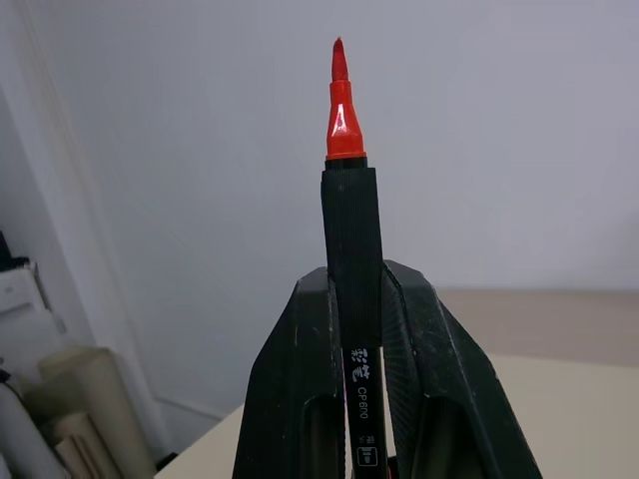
Find the depth of the red-tipped marker at x=351, y=248.
=> 92 mm
How far is the point at x=419, y=283 away from the red-tipped marker at x=351, y=248?
=> 18 mm
Which of the point at x=61, y=450 and the point at x=374, y=300 is at the front, depth-wise?
=> the point at x=374, y=300
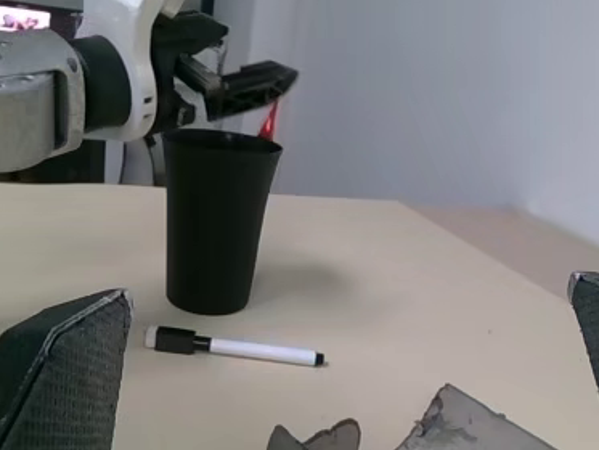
Find the depth of the point at x=90, y=349.
=> 81 mm
How far is the point at x=206, y=309 away from the point at x=193, y=274?
=> 27 mm
Which of the point at x=193, y=274 and the point at x=590, y=262 is at the front, depth-wise?
=> the point at x=193, y=274
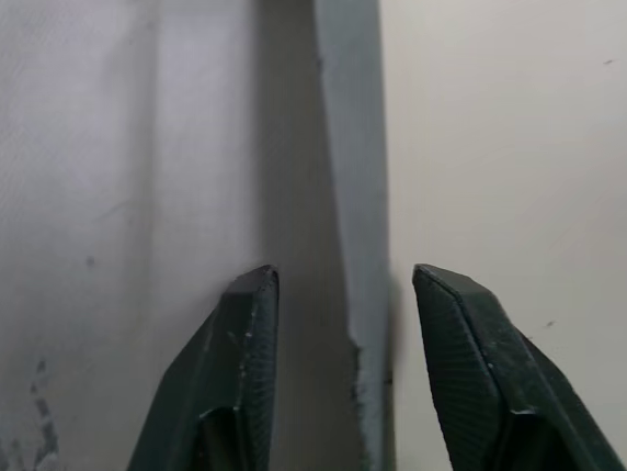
Find the depth of the point at x=189, y=141.
=> 112 mm
How far is the point at x=242, y=77 away from the point at x=21, y=318?
=> 83 mm
Which of the point at x=217, y=358 and the point at x=163, y=250 is at the front, depth-wise?
=> the point at x=217, y=358
